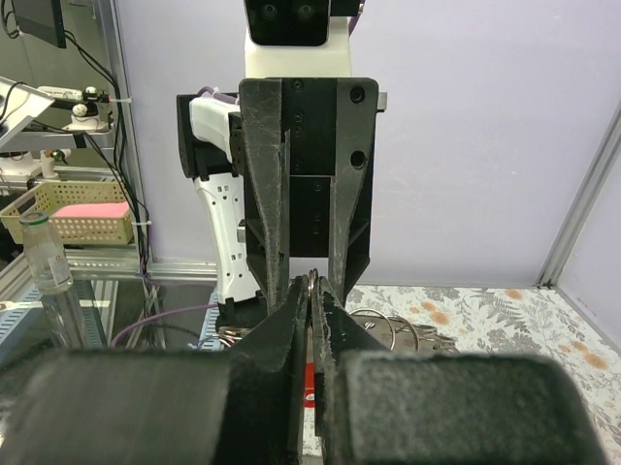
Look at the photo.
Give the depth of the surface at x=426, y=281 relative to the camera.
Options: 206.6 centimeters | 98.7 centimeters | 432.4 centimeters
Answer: 98.7 centimeters
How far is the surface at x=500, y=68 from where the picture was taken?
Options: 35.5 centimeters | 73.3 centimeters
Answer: 73.3 centimeters
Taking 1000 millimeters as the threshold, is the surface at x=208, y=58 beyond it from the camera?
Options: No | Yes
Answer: No
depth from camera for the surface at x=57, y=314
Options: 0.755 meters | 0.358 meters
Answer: 0.755 meters
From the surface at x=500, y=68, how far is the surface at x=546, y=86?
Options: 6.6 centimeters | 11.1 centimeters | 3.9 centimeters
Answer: 11.1 centimeters
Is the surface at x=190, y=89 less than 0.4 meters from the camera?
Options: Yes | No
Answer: No
